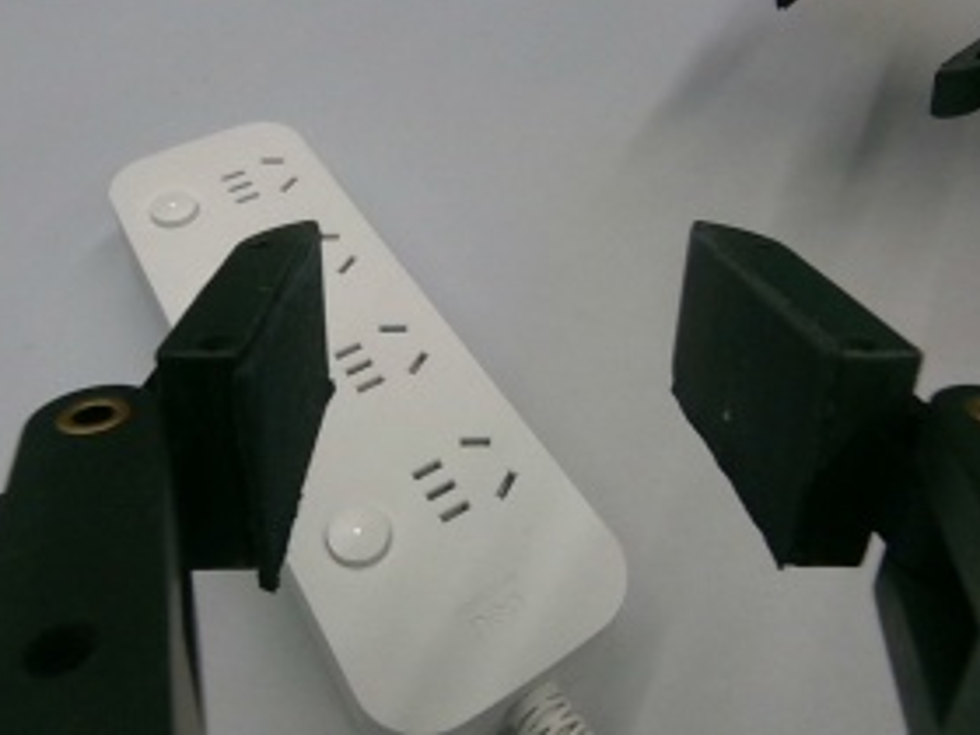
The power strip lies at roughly 6.8 inches from the camera.
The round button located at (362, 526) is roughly 0.6 inches across.
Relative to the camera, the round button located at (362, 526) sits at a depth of 6.9 inches.
